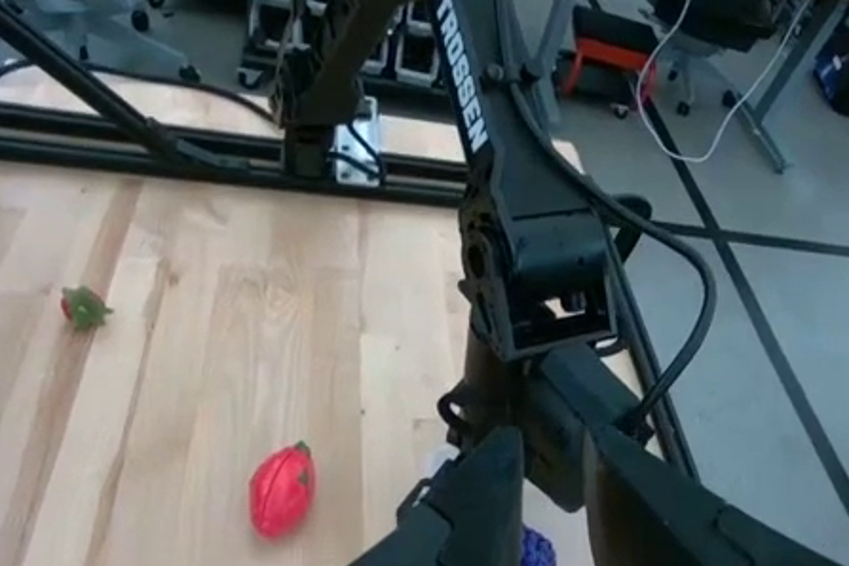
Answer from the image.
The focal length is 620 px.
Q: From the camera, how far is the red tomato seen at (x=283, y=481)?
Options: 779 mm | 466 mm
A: 466 mm
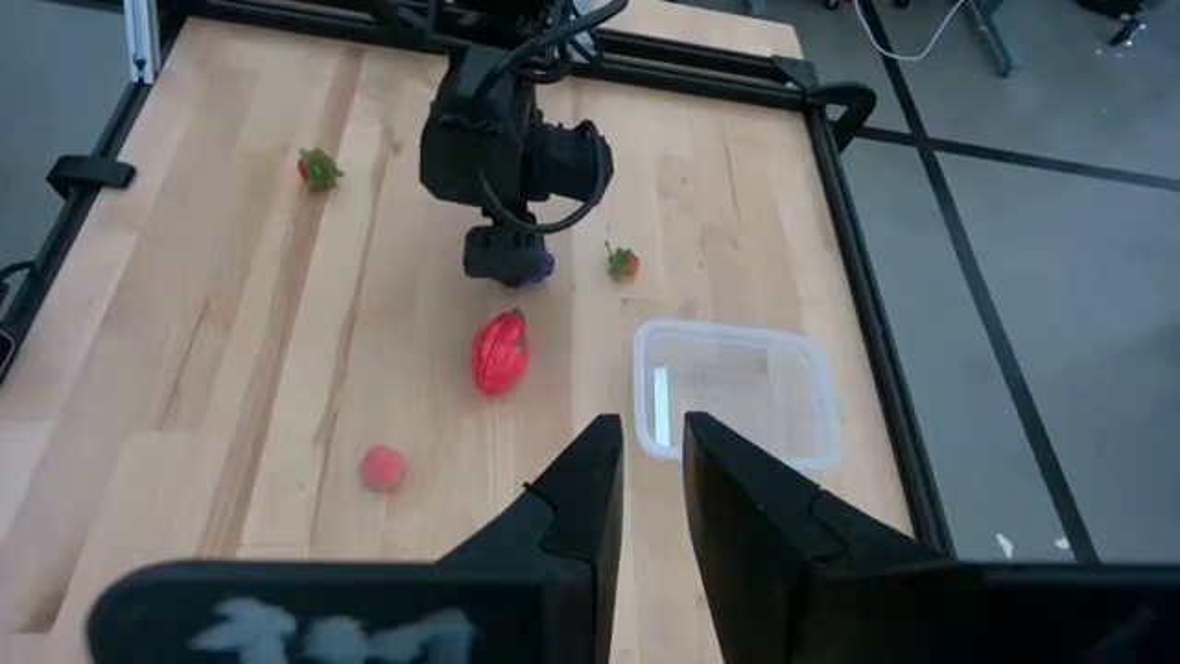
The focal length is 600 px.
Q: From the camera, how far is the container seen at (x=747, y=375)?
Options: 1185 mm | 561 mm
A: 561 mm
